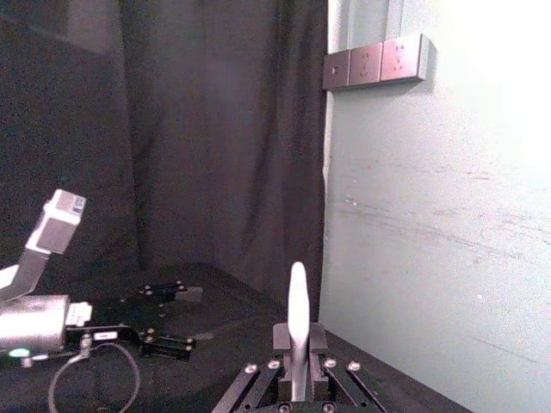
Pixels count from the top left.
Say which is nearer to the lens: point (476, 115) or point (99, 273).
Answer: point (476, 115)
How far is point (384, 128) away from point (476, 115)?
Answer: 20.6 cm
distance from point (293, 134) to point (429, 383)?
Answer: 70.0 cm
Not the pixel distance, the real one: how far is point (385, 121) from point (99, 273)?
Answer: 77.7 cm
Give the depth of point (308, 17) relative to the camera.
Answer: 87.5 cm
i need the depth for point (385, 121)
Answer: 81.9 cm
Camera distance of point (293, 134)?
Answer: 92.6 cm
